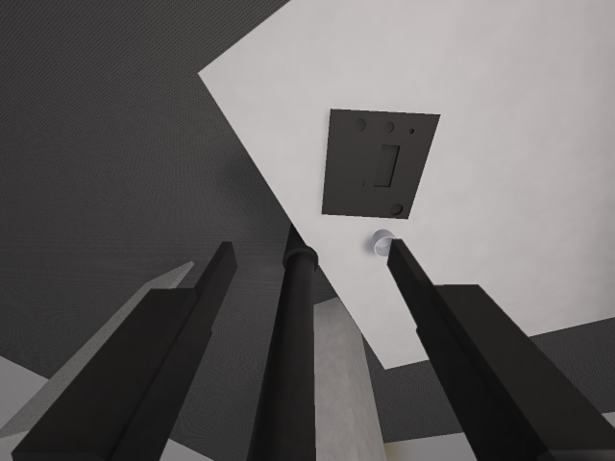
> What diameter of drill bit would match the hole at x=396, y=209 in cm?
2.8 cm
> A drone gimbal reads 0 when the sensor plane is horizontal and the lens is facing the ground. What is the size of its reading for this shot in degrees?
30°
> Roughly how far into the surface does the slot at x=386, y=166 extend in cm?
1.0 cm
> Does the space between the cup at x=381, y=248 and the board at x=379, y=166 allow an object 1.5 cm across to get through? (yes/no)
yes
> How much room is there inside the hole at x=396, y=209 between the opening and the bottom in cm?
1.0 cm
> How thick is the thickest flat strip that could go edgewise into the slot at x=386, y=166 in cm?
3.4 cm
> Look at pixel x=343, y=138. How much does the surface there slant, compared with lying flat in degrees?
0°
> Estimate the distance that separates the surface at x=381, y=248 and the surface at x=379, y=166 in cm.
19.2 cm
